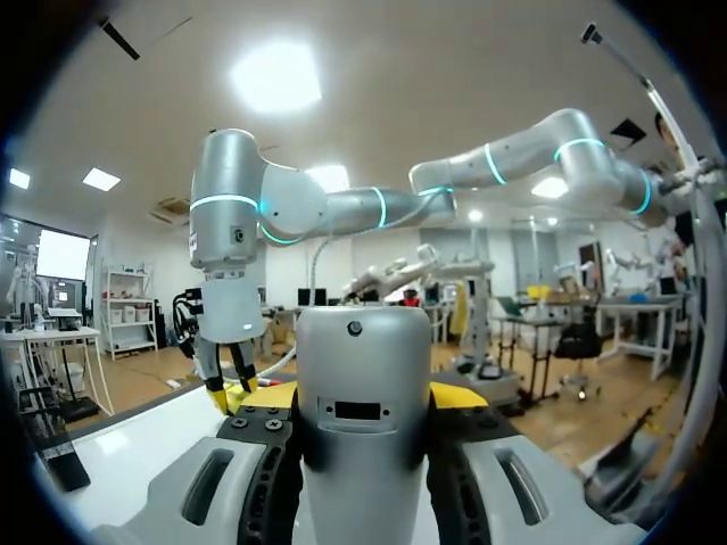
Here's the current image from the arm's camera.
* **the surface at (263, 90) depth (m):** 1.4
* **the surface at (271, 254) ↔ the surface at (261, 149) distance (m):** 3.3
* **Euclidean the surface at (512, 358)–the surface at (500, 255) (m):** 3.5
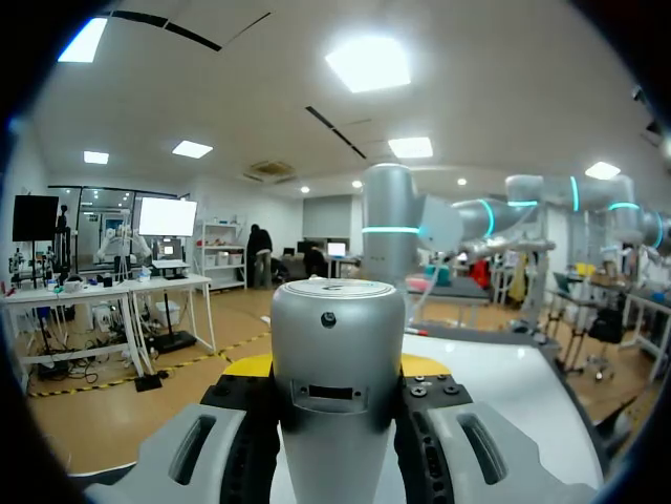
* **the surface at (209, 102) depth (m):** 1.7
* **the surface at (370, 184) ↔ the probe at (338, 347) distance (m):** 0.3
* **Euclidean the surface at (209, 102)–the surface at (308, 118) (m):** 1.3
